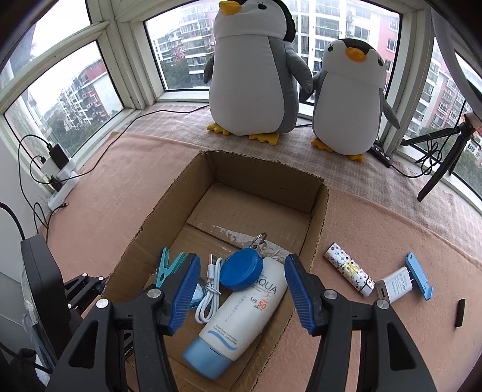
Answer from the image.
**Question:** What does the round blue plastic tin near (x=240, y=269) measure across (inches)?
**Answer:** Just about 1.9 in.

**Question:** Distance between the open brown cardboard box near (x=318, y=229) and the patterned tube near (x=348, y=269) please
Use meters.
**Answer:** Approximately 0.077 m.

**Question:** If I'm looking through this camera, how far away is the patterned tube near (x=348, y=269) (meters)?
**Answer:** Its depth is about 0.187 m.

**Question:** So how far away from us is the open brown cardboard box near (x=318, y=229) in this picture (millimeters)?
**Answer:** About 167 mm from the camera.

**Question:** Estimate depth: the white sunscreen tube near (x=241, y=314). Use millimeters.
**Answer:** Its depth is about 155 mm.

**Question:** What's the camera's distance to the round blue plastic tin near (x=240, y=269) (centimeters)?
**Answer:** 18.2 cm.

